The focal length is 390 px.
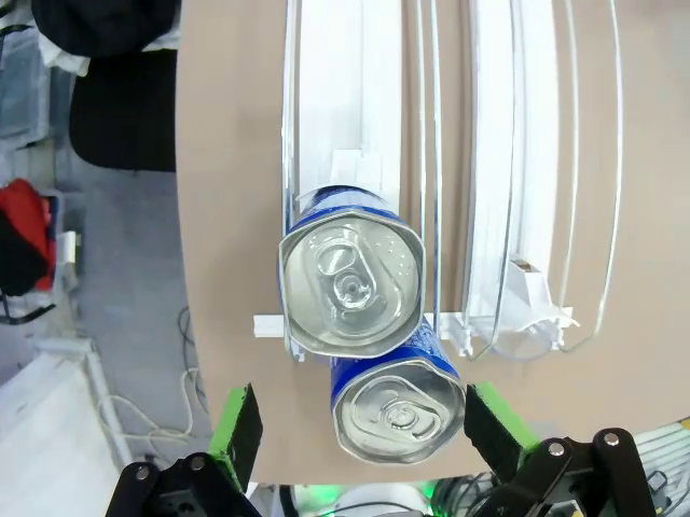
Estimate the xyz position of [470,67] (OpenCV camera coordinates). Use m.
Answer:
(0.080, -0.144, 0.231)

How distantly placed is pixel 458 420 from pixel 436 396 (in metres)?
0.015

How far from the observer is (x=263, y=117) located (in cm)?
23.9

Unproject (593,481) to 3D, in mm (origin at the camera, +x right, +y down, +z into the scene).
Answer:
(64, 54, 80)

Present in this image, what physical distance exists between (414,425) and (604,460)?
78 mm

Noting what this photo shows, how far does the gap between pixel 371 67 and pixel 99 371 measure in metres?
1.523

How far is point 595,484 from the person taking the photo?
0.259ft

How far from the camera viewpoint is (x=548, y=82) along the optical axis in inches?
9.12

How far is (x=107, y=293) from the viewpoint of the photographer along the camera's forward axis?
119.5 centimetres

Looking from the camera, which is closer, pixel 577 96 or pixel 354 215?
pixel 354 215

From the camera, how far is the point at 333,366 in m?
0.154

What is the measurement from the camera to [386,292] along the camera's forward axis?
12.7cm

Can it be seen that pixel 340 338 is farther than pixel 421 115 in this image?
No

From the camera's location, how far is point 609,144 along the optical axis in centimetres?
25.0

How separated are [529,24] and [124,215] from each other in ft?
4.145

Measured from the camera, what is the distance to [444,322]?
0.279 m

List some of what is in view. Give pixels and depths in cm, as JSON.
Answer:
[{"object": "dispenser", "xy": [507, 162], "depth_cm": 24.7}]

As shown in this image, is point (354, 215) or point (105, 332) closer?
point (354, 215)
